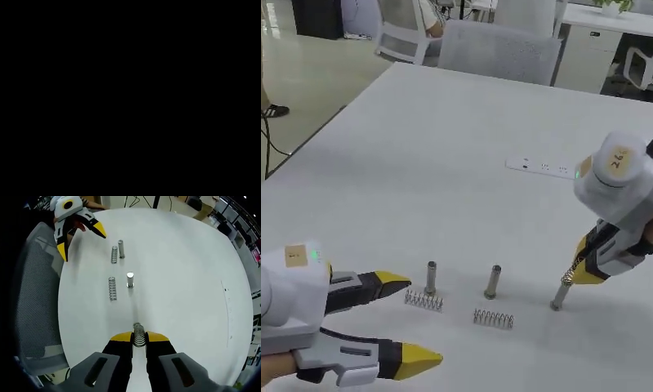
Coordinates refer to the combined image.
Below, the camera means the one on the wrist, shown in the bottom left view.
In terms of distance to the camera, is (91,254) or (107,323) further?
(91,254)

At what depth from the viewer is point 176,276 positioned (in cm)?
22.3

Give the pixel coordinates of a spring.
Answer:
(140, 330)

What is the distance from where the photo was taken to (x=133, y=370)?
0.163 meters

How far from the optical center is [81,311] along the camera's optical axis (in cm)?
19.8

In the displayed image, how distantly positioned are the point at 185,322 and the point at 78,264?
1.093 feet

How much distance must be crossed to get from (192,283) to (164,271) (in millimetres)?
94

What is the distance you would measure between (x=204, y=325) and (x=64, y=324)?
39.4cm

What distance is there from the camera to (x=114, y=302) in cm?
20.5

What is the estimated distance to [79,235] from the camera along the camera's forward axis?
0.266 metres

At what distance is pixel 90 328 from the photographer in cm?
18.9

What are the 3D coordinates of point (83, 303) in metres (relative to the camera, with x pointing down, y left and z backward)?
(0.023, 0.116, -0.203)

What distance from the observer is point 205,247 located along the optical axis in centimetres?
26.5

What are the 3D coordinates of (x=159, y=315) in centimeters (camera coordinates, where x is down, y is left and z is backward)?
(5.0, -6.7, -19.8)

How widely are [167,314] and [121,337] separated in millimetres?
145

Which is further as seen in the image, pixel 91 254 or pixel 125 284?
pixel 91 254

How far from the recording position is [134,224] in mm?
277
